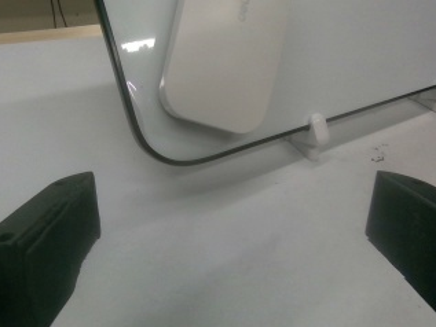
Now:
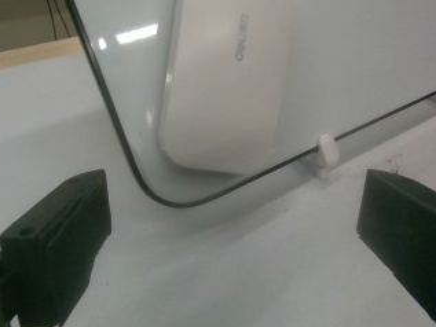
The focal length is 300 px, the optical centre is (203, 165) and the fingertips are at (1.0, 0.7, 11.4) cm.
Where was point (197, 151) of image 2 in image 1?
[196, 103]
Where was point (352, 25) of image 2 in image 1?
[346, 17]
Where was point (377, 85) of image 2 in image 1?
[366, 75]
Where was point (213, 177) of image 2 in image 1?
[210, 138]
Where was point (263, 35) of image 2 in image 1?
[265, 4]
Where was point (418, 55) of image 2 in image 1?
[405, 53]
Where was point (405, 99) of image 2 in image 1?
[392, 92]
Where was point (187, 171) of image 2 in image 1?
[185, 127]
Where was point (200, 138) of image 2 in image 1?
[200, 90]
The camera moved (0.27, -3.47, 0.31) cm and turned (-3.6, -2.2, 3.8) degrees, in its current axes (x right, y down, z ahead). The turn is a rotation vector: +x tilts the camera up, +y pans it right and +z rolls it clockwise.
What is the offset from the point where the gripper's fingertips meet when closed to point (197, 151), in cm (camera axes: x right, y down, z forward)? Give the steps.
Match in image 1: (196, 103)
Lens distortion: small
Without the rotation = (196, 103) rotated by (3.6, 2.2, -3.8) degrees = (203, 83)
Parallax in y = 83 - 151 = -68 px
Pixels from centre = 83 - 165 = -82 px
Depth = (focal length * move down - pixels from centre * move ahead) / parallax = (300 * (-3.47) - (-82) * 0.31) / (-68) = (-1041 - (-25.42)) / (-68) = -1015.58 / (-68) = 14.9 cm
Right of the camera = (x - centre x) * depth / focal length = (197 - 203) * 14.9 / 300 = -0.3 cm
Down from the camera = (y - centre y) * depth / focal length = (151 - 165) * 14.9 / 300 = -0.7 cm
Offset = (right, down, depth) - fingertips = (-0.3, -0.7, 14.9) - (1.0, 0.7, 11.4) = (-1.3, -1.4, 3.5) cm
Would closing now pinch that exact spot? no
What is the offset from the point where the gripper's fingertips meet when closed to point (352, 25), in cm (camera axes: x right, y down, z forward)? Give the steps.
Match in image 1: (346, 17)
Lens distortion: small
Without the rotation = (346, 17) rotated by (3.6, 2.2, -3.8) degrees = (354, -21)
Parallax in y = -21 - 25 = -46 px
Pixels from centre = -21 - 165 = -186 px
Depth = (focal length * move down - pixels from centre * move ahead) / parallax = (300 * (-3.47) - (-186) * 0.31) / (-46) = (-1041 - (-57.66)) / (-46) = -983.34 / (-46) = 21.4 cm
Right of the camera: about 10.8 cm
Down from the camera: about -10.1 cm
Offset = (right, down, depth) - fingertips = (10.8, -10.1, 21.4) - (1.0, 0.7, 11.4) = (9.8, -10.8, 10.0) cm
Would closing now pinch that exact spot? no
